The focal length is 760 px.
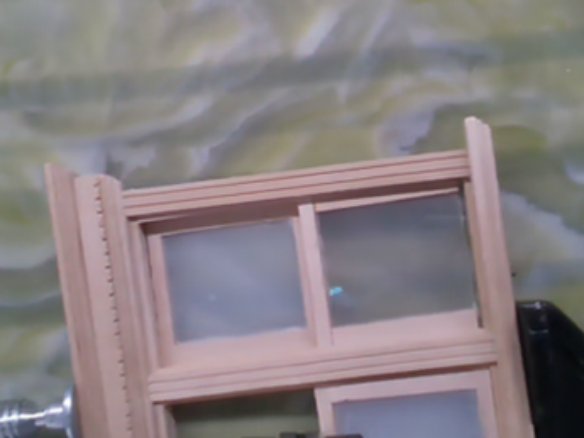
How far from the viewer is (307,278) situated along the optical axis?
26.1 centimetres

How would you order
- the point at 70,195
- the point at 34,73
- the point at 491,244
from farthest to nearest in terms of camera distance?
the point at 34,73, the point at 70,195, the point at 491,244

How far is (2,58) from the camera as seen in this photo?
0.930 ft

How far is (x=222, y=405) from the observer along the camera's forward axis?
0.887ft

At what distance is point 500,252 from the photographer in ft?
0.78

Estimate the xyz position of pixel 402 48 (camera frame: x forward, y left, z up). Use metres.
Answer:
(0.267, -0.038, 0.060)

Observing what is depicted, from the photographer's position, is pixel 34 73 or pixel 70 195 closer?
pixel 70 195

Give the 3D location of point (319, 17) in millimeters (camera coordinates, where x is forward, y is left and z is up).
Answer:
(270, -10, 71)

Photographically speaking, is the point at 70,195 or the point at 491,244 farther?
the point at 70,195

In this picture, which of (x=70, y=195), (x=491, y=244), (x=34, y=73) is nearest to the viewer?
(x=491, y=244)

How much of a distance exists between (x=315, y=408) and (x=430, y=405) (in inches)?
1.57

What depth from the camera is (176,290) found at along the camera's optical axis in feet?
0.89

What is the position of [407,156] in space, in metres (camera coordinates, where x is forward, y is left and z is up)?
(0.245, -0.037, 0.020)

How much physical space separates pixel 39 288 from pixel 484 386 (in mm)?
161

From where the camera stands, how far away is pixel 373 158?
0.879 ft

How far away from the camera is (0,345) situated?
0.927 feet

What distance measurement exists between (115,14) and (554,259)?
17.7 centimetres

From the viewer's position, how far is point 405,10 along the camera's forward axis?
10.50 inches

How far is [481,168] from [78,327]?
0.461 ft

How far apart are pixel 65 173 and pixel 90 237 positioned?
2.3cm

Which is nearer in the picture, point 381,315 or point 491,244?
point 491,244

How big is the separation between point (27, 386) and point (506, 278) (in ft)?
0.57

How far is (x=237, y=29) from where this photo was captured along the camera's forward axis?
0.27m
